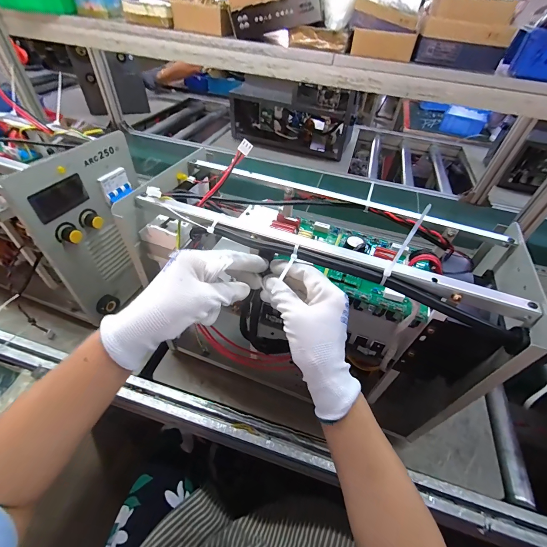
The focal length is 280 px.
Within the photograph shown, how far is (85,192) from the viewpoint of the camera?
0.45 m

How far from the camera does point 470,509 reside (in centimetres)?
38.6

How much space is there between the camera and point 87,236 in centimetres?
46.8

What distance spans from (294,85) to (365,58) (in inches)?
23.38

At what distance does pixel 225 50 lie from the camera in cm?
69.4

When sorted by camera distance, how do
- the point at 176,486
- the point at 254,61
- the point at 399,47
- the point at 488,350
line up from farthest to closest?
the point at 254,61 > the point at 399,47 > the point at 176,486 > the point at 488,350

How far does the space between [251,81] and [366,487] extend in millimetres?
1496

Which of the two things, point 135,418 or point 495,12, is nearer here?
point 495,12

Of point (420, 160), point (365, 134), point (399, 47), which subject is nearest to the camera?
point (399, 47)

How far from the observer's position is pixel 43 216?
0.40 meters

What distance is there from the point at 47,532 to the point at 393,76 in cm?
116.2

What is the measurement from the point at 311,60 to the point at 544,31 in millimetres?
440

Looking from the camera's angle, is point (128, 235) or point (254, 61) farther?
point (254, 61)

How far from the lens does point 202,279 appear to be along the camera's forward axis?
27.5 cm

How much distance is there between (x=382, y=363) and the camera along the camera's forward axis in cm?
38.4

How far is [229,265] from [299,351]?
0.355ft

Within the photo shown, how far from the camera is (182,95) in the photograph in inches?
71.45

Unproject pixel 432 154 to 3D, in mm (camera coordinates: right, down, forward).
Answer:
(849, -623, 1495)

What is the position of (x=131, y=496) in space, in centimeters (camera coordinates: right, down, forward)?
(-26.9, 42.8, 52.0)

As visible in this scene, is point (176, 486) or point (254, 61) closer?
point (176, 486)

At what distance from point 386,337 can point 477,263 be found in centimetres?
18.6

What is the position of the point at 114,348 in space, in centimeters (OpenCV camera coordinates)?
(-13.5, 6.5, 23.9)

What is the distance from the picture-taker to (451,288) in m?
0.26
